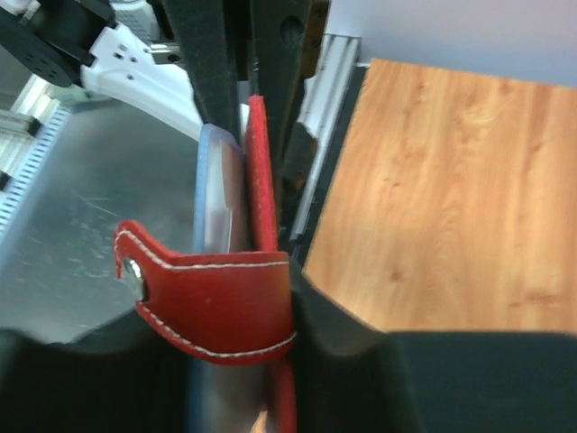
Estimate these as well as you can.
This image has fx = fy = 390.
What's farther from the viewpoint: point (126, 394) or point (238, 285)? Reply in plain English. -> It would be point (238, 285).
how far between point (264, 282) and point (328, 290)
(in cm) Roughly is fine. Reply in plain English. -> It's about 44 centimetres.
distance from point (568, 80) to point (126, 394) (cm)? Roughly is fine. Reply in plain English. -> About 74 centimetres, straight-line.
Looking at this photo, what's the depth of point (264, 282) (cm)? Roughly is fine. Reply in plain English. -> Somewhere near 8 centimetres.
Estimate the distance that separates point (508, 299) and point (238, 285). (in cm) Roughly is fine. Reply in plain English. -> 50 centimetres
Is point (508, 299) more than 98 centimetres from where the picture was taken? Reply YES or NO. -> NO
